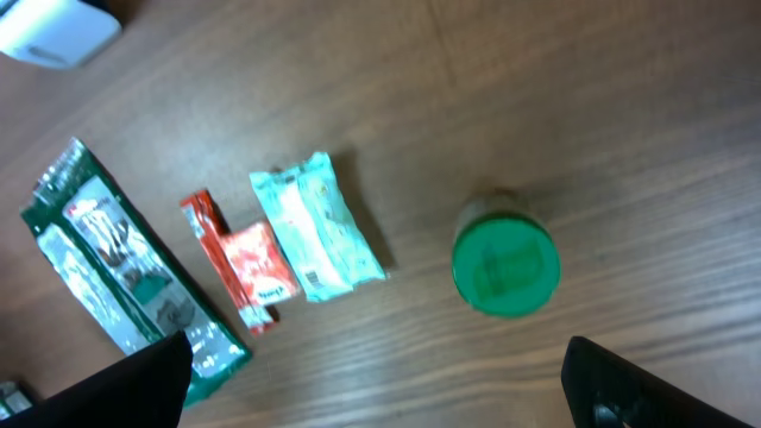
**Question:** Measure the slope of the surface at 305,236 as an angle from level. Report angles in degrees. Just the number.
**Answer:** 11

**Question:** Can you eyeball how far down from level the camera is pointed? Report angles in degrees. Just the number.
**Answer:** 70

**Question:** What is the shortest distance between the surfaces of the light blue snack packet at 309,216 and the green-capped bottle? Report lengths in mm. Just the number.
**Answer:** 73

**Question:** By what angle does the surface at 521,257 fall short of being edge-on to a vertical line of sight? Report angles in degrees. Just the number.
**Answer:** 88

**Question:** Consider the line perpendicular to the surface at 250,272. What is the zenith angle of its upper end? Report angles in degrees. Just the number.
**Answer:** 4

